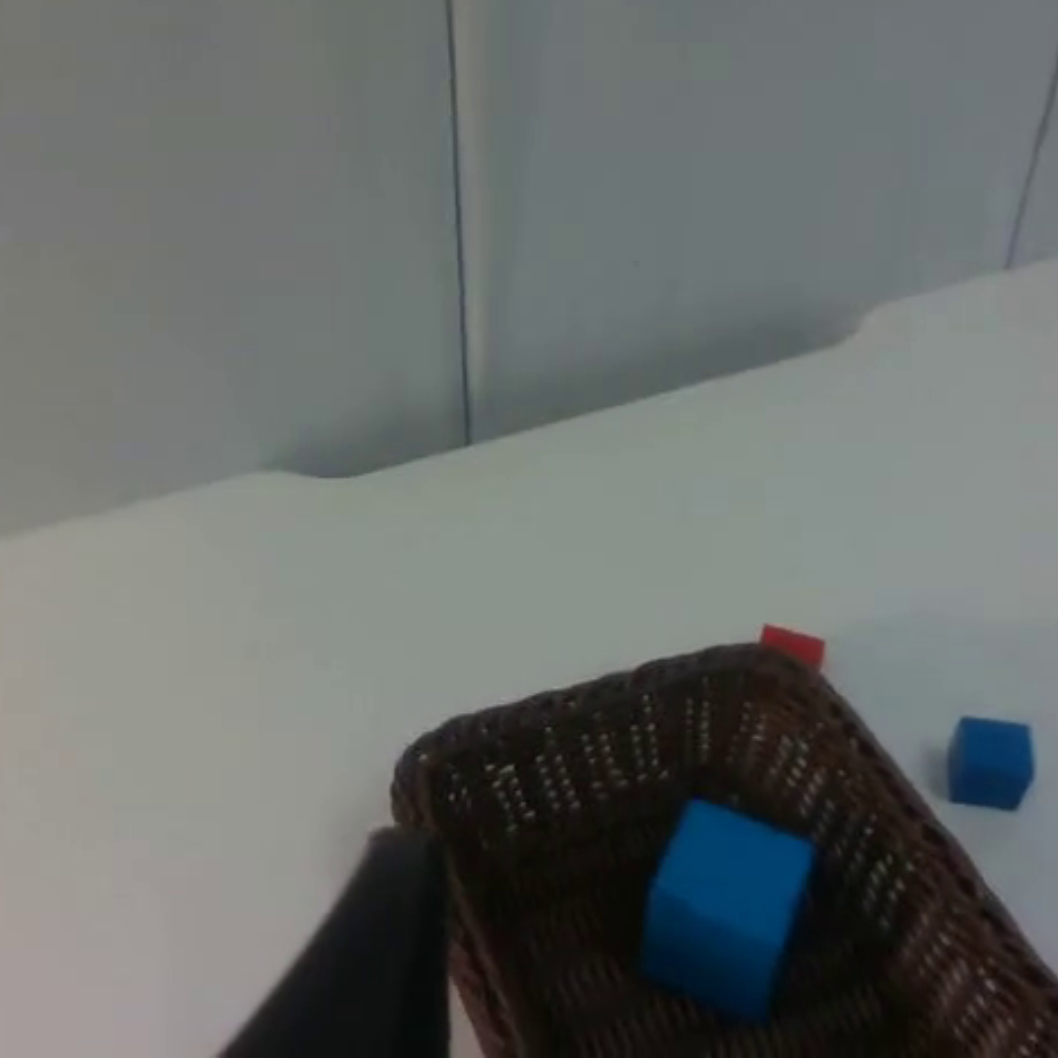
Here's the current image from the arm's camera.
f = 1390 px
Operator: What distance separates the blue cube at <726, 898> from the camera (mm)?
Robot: The camera is 505 mm from the blue cube at <726, 898>.
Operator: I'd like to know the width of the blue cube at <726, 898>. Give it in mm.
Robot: Around 50 mm, I'd say.
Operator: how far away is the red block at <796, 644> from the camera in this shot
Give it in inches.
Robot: The camera is 25.8 in from the red block at <796, 644>.
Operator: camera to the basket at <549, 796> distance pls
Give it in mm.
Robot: I'd estimate 586 mm.
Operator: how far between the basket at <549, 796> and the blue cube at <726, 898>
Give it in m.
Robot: About 0.103 m, straight-line.
